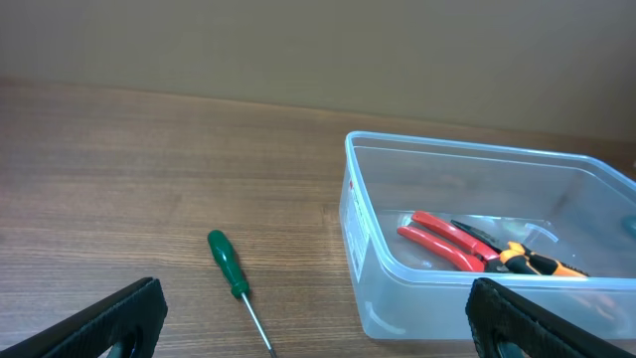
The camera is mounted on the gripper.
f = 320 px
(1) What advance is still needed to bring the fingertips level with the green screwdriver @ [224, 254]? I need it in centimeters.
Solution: 15.6 centimeters
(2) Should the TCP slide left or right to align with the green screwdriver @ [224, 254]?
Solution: Left
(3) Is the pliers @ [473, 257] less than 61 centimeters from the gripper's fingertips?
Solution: Yes
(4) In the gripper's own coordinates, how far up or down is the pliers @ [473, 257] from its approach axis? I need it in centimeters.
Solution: Down 13.9 centimeters
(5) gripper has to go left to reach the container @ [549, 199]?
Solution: No
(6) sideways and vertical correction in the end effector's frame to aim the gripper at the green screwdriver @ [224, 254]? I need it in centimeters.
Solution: Left 8.4 centimeters; down 11.2 centimeters
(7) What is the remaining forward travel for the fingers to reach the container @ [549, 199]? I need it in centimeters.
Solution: 28.4 centimeters
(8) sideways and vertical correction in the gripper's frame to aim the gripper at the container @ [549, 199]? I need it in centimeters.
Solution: Right 29.2 centimeters; down 12.9 centimeters
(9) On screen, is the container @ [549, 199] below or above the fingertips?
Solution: Above
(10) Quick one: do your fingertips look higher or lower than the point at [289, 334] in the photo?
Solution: Higher
